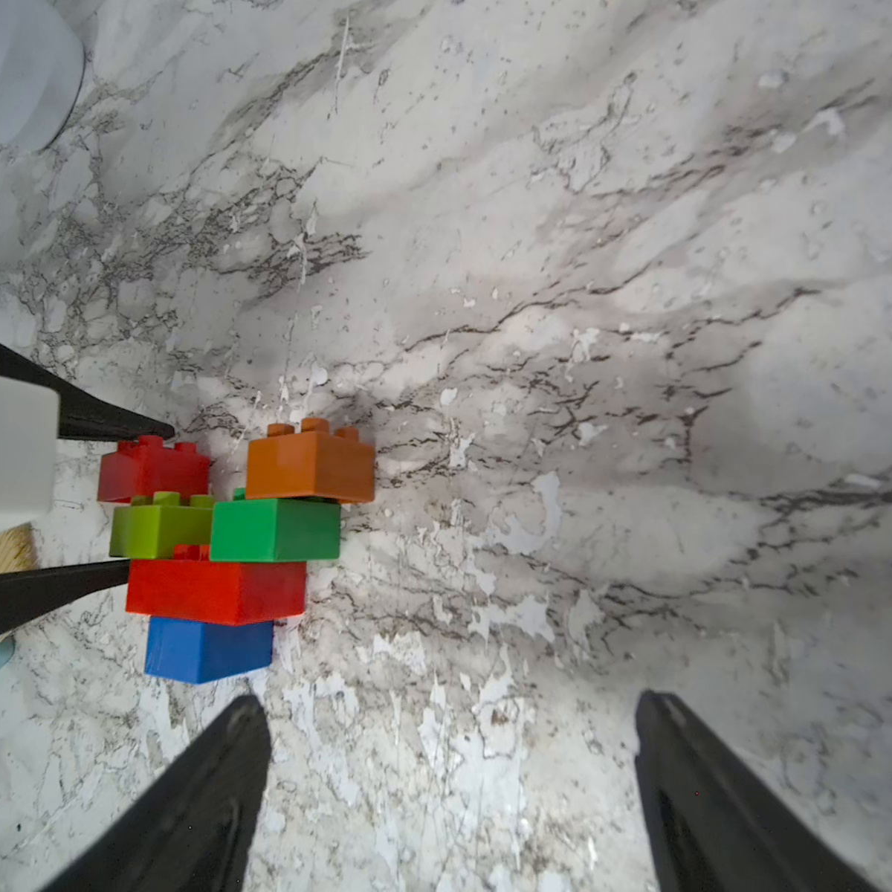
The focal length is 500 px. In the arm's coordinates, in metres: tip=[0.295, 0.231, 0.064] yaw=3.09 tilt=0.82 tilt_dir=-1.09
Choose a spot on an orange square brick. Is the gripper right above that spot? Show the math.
Orange square brick: at (314, 462)
Spot straight below the gripper: (539, 672)
Offset right in the picture: about -0.059 m
Offset up in the picture: about 0.057 m
Picture right, in the arm's axes = (cos(yaw), sin(yaw)) = (cos(3.09), sin(3.09)) = (-0.999, 0.052)
Picture up, in the arm's axes = (-sin(yaw), cos(yaw)) = (-0.052, -0.999)
Move = offset right * picture right + offset up * picture up = -0.059 * (-0.999, 0.052) + 0.057 * (-0.052, -0.999) = (0.056, -0.060) m
New position = tip + move = (0.295, 0.231) + (0.056, -0.060) = (0.351, 0.171) m
Length of the move = sqrt(0.056^2 + (-0.060)^2) = 0.082 m
Lined up (within 0.02 m)? 0.082 >= 0.02, so no
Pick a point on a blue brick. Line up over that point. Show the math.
Blue brick: at (195, 652)
Spot straight below the gripper: (539, 672)
Offset right in the picture: about -0.112 m
Offset up in the picture: about 0.000 m
Picture right, in the arm's axes = (cos(yaw), sin(yaw)) = (cos(3.09), sin(3.09)) = (-0.999, 0.052)
Picture up, in the arm's axes = (-sin(yaw), cos(yaw)) = (-0.052, -0.999)
Move = offset right * picture right + offset up * picture up = -0.112 * (-0.999, 0.052) + 0.000 * (-0.052, -0.999) = (0.112, -0.006) m
New position = tip + move = (0.295, 0.231) + (0.112, -0.006) = (0.407, 0.225) m
Length of the move = sqrt(0.112^2 + (-0.006)^2) = 0.112 m
Lined up before moving (within 0.02 m)? 0.112 >= 0.02, so no
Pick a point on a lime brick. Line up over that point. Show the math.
Lime brick: at (156, 525)
Spot straight below the gripper: (539, 672)
Offset right in the picture: about -0.134 m
Offset up in the picture: about 0.041 m
Picture right, in the arm's axes = (cos(yaw), sin(yaw)) = (cos(3.09), sin(3.09)) = (-0.999, 0.052)
Picture up, in the arm's axes = (-sin(yaw), cos(yaw)) = (-0.052, -0.999)
Move = offset right * picture right + offset up * picture up = -0.134 * (-0.999, 0.052) + 0.041 * (-0.052, -0.999) = (0.132, -0.048) m
New position = tip + move = (0.295, 0.231) + (0.132, -0.048) = (0.427, 0.183) m
Length of the move = sqrt(0.132^2 + (-0.048)^2) = 0.140 m
Lined up before moving (within 0.02 m)? 0.140 >= 0.02, so no
